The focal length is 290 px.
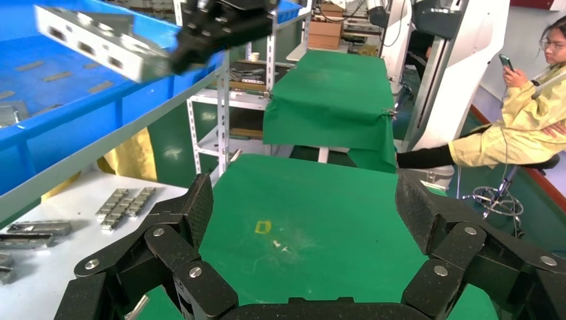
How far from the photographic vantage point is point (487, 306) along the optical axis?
430 millimetres

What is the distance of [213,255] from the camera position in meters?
0.496

